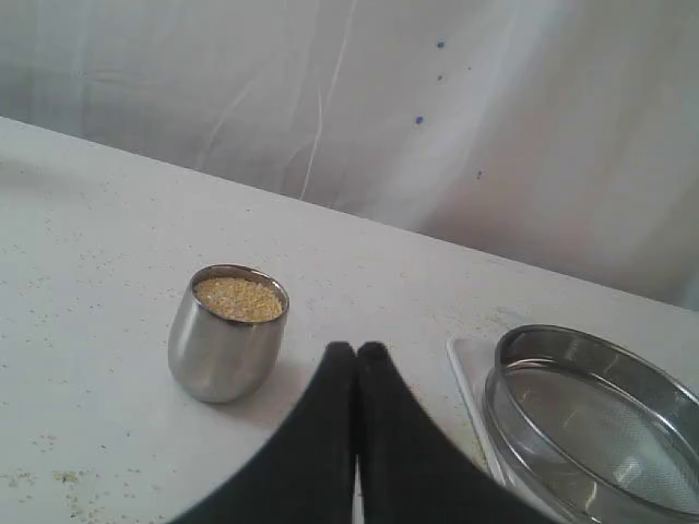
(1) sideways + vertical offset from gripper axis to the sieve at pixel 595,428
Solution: right: 22.0 cm, then down: 25.9 cm
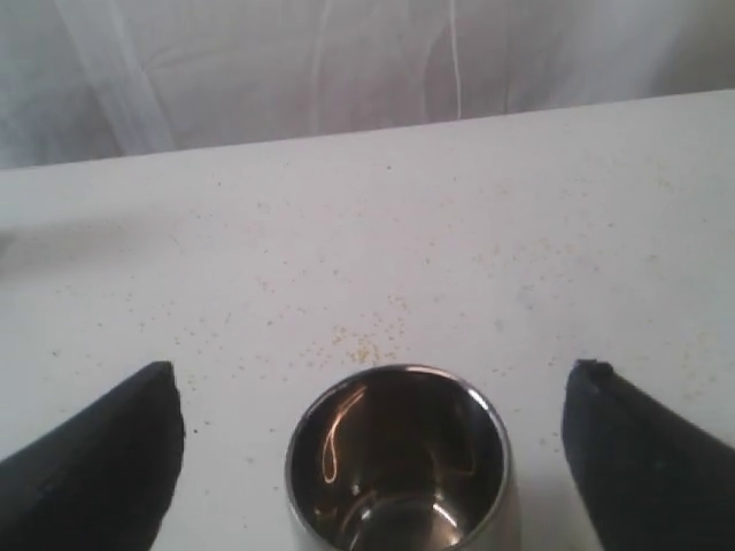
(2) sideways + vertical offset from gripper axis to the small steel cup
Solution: right: 1.1 cm, then down: 7.7 cm
